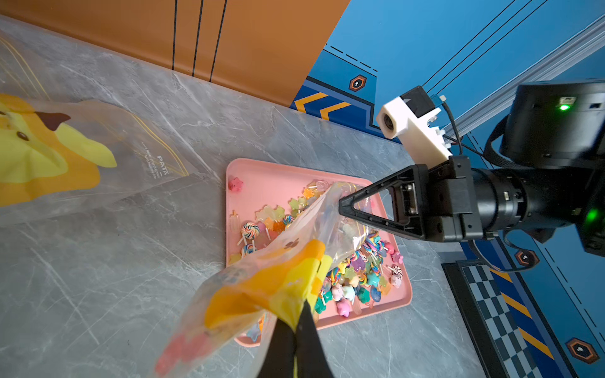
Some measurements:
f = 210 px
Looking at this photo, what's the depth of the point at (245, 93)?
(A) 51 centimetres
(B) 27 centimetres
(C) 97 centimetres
A
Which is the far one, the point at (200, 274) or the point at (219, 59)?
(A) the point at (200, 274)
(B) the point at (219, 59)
B
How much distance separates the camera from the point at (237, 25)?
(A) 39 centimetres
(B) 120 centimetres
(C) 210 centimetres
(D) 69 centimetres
A
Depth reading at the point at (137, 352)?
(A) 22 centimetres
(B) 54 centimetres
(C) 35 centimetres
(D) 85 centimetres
A
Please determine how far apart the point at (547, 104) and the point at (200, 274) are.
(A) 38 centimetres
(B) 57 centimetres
A
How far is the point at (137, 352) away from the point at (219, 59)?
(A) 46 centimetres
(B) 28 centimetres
A
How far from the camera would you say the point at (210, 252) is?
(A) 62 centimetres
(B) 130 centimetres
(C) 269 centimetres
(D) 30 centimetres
D
